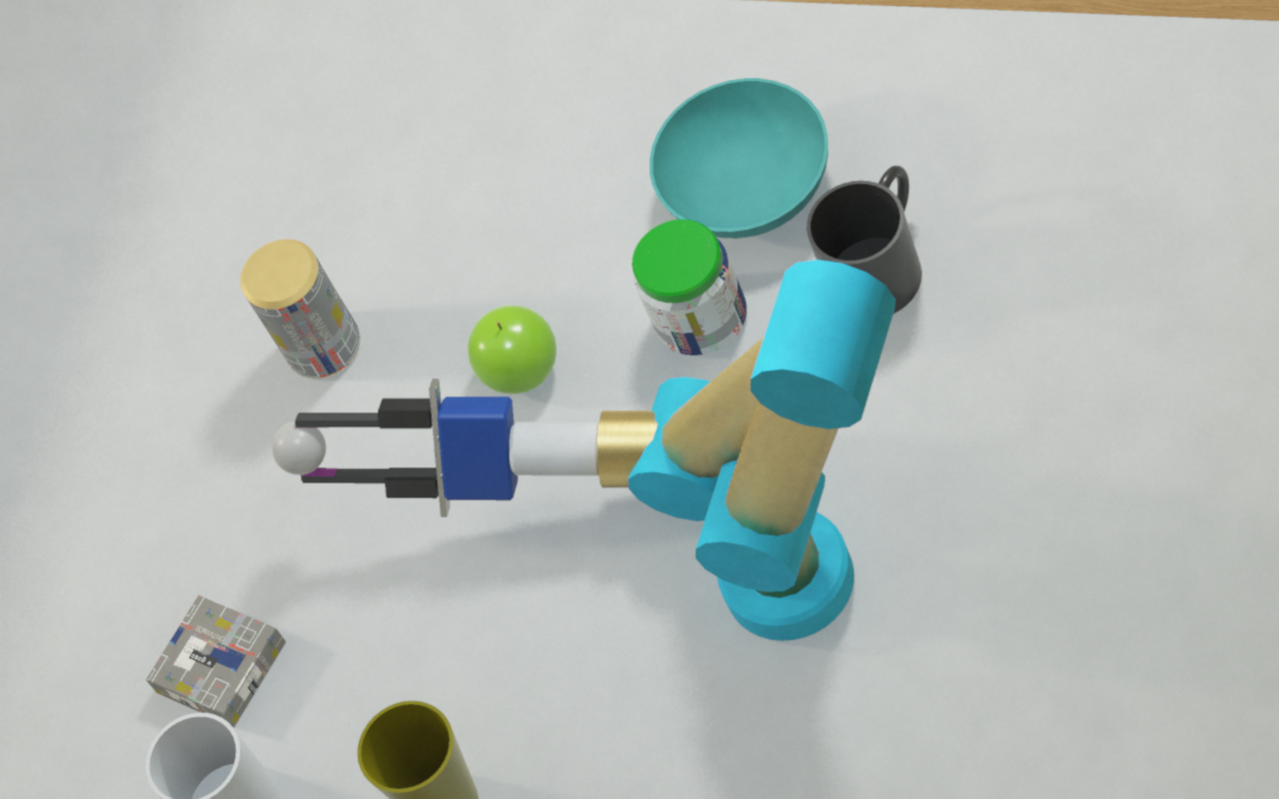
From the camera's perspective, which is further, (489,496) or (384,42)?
(384,42)

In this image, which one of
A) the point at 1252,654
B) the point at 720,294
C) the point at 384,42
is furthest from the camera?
the point at 384,42

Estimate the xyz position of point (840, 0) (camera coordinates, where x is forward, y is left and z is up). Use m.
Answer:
(3.828, -0.222, 0.439)

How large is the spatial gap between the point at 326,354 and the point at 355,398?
0.148 feet

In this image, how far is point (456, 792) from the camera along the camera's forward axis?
2.612 metres

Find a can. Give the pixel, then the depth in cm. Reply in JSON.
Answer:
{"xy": [300, 309], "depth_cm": 280.9}

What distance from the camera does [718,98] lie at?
2.897m

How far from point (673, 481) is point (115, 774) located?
1.665 ft

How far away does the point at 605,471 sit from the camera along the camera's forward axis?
2698 millimetres

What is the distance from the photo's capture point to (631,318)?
9.374 ft

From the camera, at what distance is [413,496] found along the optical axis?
9.019ft

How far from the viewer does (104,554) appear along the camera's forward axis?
2865 millimetres

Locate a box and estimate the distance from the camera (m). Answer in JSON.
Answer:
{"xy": [216, 660], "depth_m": 2.758}

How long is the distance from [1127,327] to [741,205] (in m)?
0.347

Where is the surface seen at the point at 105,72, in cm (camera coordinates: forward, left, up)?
(312.3, 48.0, 29.4)

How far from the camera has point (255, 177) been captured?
3.023 metres

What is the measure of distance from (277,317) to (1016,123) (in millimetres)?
626

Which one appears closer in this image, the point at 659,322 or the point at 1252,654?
the point at 1252,654

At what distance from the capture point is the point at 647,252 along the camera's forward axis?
9.082ft
